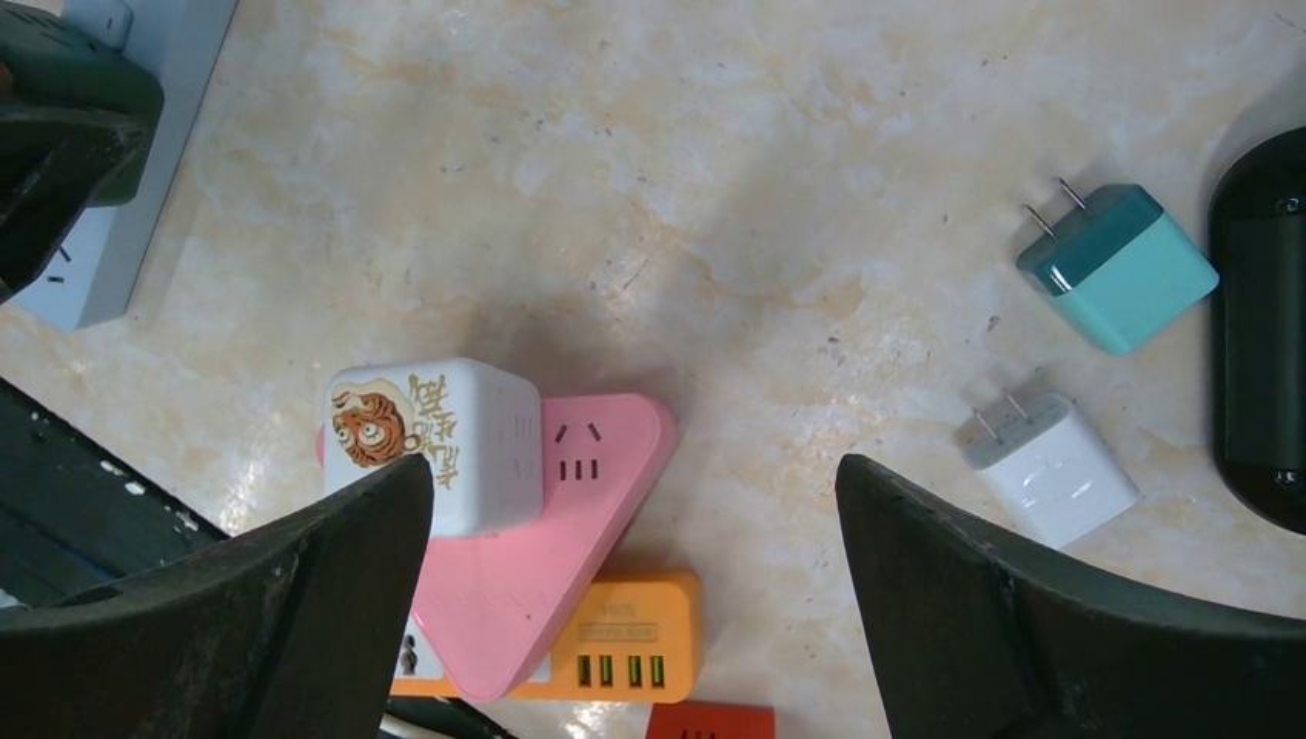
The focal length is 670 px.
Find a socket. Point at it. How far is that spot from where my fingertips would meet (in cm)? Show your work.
Where the fingertips would meet: at (635, 466), depth ≈ 14.9 cm
Socket: at (505, 581), depth ≈ 25.6 cm
Forward = object depth - fingertip depth = 25.6 - 14.9 = 10.7 cm
Right of the fingertips ≈ -5.3 cm
Down from the fingertips ≈ 5.9 cm
Straight-line distance = √(forward² + right² + down²) = √(10.7² + (-5.3)² + 5.9²) = 13.3 cm
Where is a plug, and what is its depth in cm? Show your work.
Position in the image: (1117, 268)
Edges: (1069, 213), (1165, 325)
Apparent size = √((1165 - 1069)² + (325 - 213)²) = 148 px
True size ≈ 4.9 cm
Distance = focal length · true size / apparent size = 670 · 4.9 / 148 = 22.2 cm
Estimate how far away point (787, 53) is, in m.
0.24
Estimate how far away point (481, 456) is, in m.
0.21
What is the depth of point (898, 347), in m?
0.26
